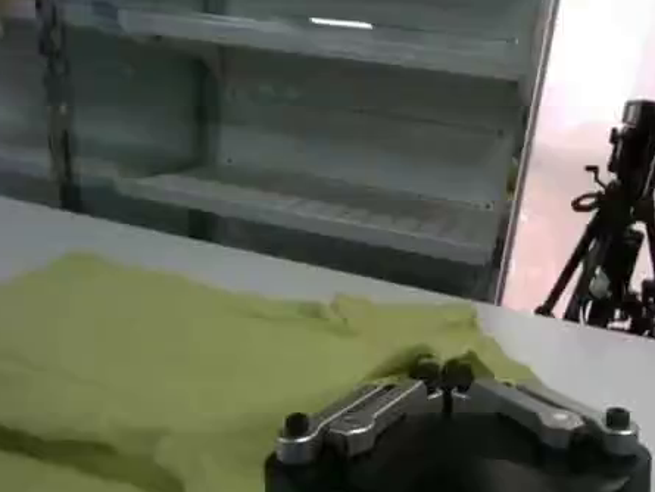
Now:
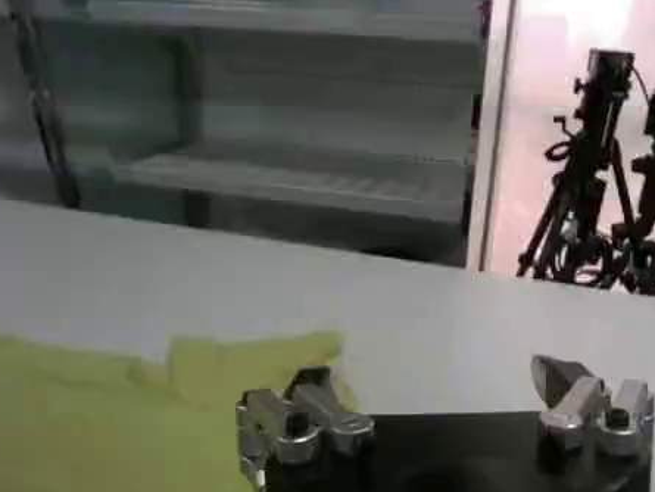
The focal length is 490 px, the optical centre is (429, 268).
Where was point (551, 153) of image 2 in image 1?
[578, 204]
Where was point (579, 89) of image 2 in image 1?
[615, 139]
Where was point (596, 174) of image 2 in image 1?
[632, 225]
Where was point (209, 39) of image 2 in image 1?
[235, 63]
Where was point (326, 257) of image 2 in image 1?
[354, 286]
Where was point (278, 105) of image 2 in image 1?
[298, 134]
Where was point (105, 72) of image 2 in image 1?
[124, 86]
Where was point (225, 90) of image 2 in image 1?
[245, 115]
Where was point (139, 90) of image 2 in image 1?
[156, 107]
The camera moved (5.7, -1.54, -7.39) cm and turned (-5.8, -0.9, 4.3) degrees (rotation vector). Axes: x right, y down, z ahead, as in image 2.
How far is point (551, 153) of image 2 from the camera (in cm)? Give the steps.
In image 1: (578, 204)
Lens distortion: small
Corrected for the turn = (578, 204) rotated by (5.8, 0.9, -4.3) degrees = (582, 141)
Shift in x = 582 - 551 = 31 px
Pixels from centre = 582 - 429 = 153 px
Depth = (focal length × move right - pixels from centre × move ahead) / shift = (490 × 5.7 - 153 × (-7.39)) / 31 = (2793 - (-1130.67)) / 31 = 3923.67 / 31 = 126.6 cm
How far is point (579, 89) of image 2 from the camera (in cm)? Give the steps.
In image 1: (615, 139)
Lens distortion: small
Corrected for the turn = (615, 139) rotated by (5.8, 0.9, -4.3) degrees = (618, 69)
Shift in x = 618 - 579 = 39 px
Pixels from centre = 618 - 429 = 189 px
Depth = (focal length × move right - pixels from centre × move ahead) / shift = (490 × 5.7 - 189 × (-7.39)) / 39 = (2793 - (-1396.71)) / 39 = 4189.71 / 39 = 107.4 cm
